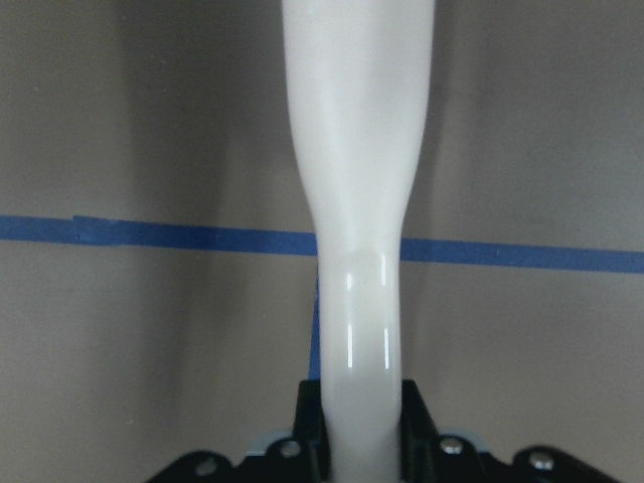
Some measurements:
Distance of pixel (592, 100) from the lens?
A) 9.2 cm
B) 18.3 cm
B
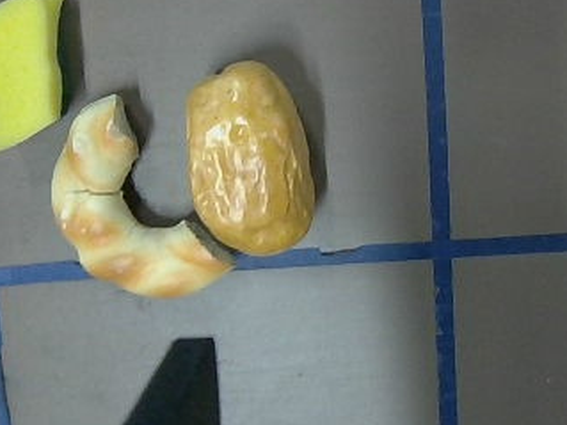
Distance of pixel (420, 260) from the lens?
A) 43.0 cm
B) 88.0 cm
A
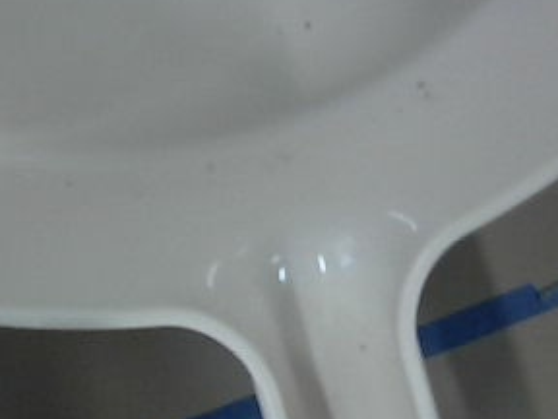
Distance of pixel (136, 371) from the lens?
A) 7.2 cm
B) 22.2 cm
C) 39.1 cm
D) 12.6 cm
B
